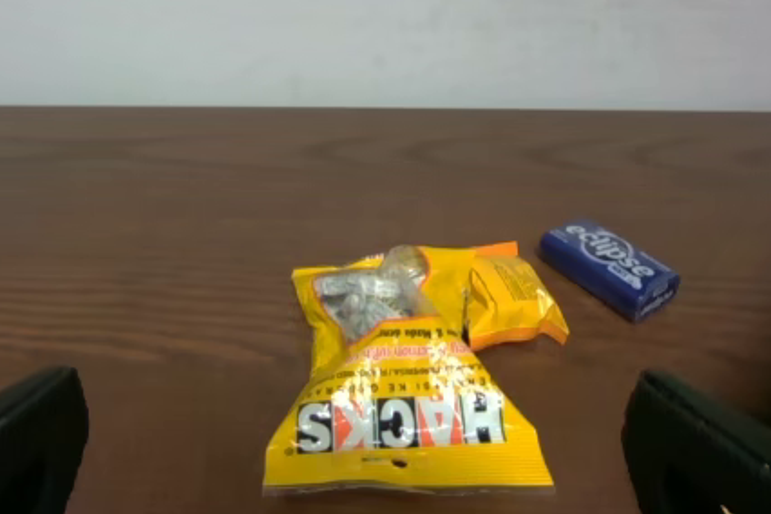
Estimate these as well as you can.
Compared with the fingertips, the yellow packet seen at (404, 422) sits off to the side by 0.9 in to the right.
Along the tool axis, the yellow packet seen at (404, 422) sits beyond the tool tip by 4.2 in.
To be level with the blue wrapper seen at (589, 254), the gripper must still advance 9.3 in.
The side-to-side move that centers the gripper on the blue wrapper seen at (589, 254) is 5.8 in to the right.
In the gripper frame, the vertical correction needed to align with the yellow packet seen at (404, 422) is 4.8 in down.
